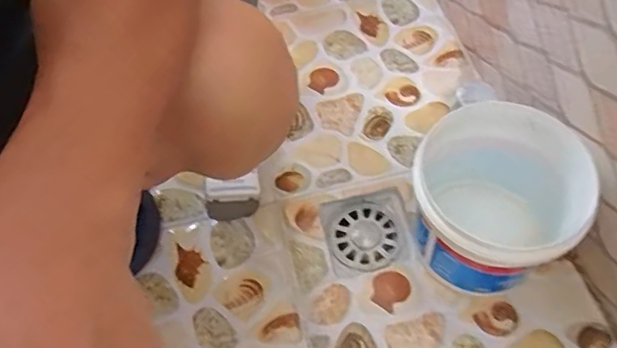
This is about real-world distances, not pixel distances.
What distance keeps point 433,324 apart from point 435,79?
0.32 m

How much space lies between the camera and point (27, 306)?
0.623 feet

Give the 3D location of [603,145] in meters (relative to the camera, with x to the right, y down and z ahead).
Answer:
(0.268, -0.026, 0.491)

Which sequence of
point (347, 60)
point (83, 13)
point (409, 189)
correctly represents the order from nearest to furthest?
point (83, 13)
point (409, 189)
point (347, 60)

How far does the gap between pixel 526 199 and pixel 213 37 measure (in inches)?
16.90

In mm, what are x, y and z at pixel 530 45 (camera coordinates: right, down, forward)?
(237, -137, 574)

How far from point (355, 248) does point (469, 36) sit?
32.9 cm

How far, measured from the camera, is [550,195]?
1.883ft

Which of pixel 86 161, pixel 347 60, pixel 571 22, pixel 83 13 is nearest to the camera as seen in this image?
pixel 86 161

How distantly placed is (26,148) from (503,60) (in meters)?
0.57

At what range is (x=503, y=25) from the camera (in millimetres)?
620

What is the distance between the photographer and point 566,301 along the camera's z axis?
56.7cm

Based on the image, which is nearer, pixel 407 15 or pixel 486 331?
pixel 486 331

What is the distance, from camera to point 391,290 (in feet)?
1.91

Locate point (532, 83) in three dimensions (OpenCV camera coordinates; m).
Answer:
(0.247, -0.100, 0.594)

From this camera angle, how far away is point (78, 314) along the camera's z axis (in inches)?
7.65

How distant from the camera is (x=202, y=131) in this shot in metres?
0.32

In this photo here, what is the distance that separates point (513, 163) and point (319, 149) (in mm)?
228

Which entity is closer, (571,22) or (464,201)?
(571,22)

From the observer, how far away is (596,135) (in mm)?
495

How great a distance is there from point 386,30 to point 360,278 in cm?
37.2

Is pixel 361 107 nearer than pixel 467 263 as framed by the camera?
No

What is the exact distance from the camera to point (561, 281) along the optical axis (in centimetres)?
57.9
